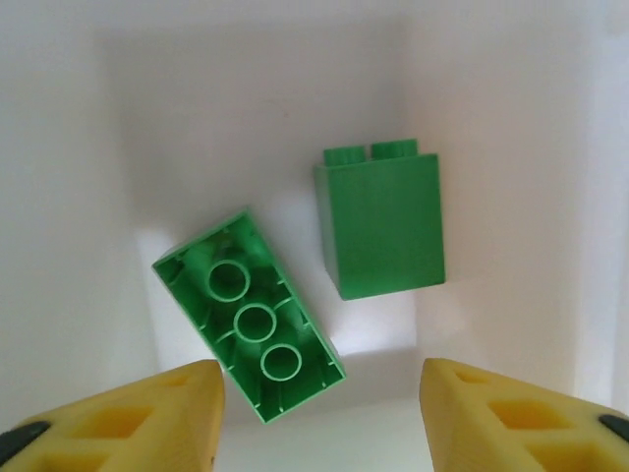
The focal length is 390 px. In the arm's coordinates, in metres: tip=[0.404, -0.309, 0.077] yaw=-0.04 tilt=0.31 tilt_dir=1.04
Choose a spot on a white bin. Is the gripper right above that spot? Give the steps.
White bin: at (246, 118)
Going straight down, the gripper lands at: (305, 323)
Gap right in the image ≈ -0.017 m
Gap up in the image ≈ 0.066 m
Image right, in the arm's axes = (cos(yaw), sin(yaw)) = (cos(-0.04), sin(-0.04)) = (0.999, -0.040)
Image up, in the arm's axes = (-sin(yaw), cos(yaw)) = (0.040, 0.999)
Move = gap right × image right + gap up × image up = -0.017 × (0.999, -0.040) + 0.066 × (0.040, 0.999) = (-0.014, 0.067) m
Target = tip + move = (0.404, -0.309) + (-0.014, 0.067) = (0.390, -0.242) m
Length of the move = √((-0.014)² + 0.067²) = 0.068 m
Lined up (within 0.02 m)? 0.068 ≥ 0.02, so no
